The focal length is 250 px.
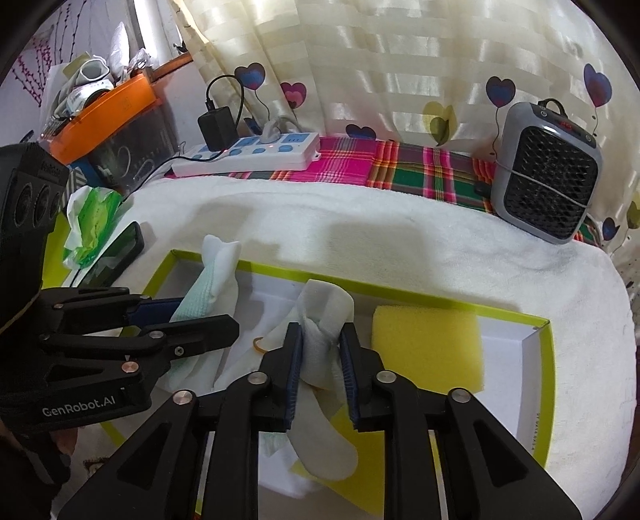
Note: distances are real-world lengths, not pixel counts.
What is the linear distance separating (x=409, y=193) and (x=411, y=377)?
20.5cm

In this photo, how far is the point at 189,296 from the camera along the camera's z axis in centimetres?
12.2

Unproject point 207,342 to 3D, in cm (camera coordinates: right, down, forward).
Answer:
(-5.7, 3.8, 11.3)

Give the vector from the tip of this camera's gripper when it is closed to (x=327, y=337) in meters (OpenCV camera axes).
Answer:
(0.003, -0.004, -0.018)

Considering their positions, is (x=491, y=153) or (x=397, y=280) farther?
(x=491, y=153)

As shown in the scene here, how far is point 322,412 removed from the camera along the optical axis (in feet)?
0.332

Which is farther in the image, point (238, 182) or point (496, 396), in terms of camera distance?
point (238, 182)

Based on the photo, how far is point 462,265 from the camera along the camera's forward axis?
0.568 feet

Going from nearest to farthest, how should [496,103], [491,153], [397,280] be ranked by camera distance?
[397,280] → [496,103] → [491,153]

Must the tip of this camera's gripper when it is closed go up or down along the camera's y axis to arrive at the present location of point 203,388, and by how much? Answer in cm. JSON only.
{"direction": "down", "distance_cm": 3.6}

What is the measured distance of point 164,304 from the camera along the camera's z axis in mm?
126

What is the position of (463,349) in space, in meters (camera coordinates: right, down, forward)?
(0.074, 0.041, 0.104)

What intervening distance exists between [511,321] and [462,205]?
16.2cm

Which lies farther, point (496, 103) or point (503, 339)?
point (496, 103)

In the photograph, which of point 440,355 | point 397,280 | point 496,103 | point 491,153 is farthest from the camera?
point 491,153

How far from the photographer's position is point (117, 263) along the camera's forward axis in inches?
8.23

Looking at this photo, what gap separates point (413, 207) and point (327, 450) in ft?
0.708

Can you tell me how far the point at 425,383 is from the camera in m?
0.099

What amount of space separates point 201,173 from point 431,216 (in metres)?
0.332

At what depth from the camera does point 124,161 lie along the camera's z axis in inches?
13.70

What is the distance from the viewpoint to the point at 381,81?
24.7 cm

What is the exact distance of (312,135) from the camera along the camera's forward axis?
314 millimetres

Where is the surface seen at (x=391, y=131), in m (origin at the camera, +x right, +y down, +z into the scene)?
(0.106, -0.199, 0.309)

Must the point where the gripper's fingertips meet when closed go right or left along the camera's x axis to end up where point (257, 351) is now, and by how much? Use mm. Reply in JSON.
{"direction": "left", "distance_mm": 33}

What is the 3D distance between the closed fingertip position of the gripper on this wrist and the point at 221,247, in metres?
0.077

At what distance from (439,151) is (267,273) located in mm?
307
